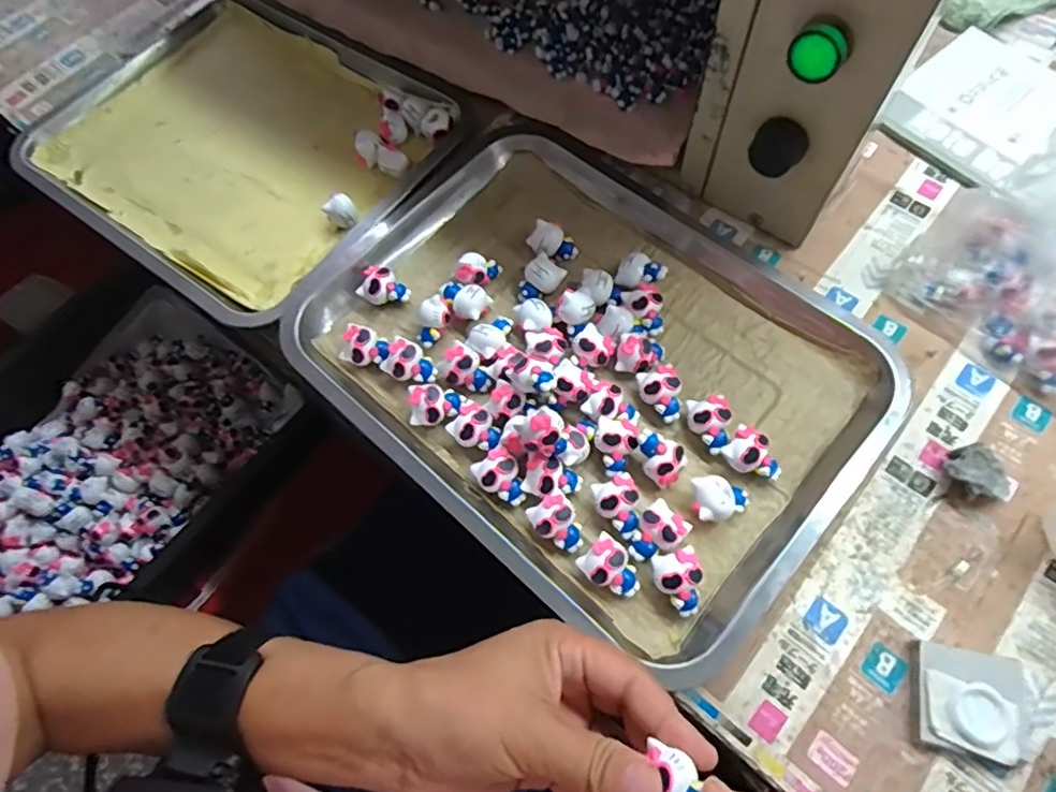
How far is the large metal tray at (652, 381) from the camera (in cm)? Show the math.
Opposite edges: (373, 225), (813, 549)
Physical span ≈ 35.2 cm
Span in pixels = √((813 − 373)² + (549 − 225)²) = 546 px
Focal length ≈ 610 px
Depth = focal length × physical span ÷ span in pixels = 610 × 35.2 ÷ 546 = 39.3 cm
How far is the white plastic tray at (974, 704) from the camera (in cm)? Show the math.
Opposite edges: (920, 641), (1015, 765)
Physical span ≈ 8.2 cm
Span in pixels = √((1015 − 920)² + (765 − 641)²) = 156 px
Depth = focal length × physical span ÷ span in pixels = 610 × 8.2 ÷ 156 = 32.1 cm
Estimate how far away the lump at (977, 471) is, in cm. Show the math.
Opposite edges: (943, 472), (1006, 472)
Physical span ≈ 3.7 cm
Span in pixels = 1006 − 943 = 63 px
Depth = focal length × physical span ÷ span in pixels = 610 × 3.7 ÷ 63 = 35.8 cm
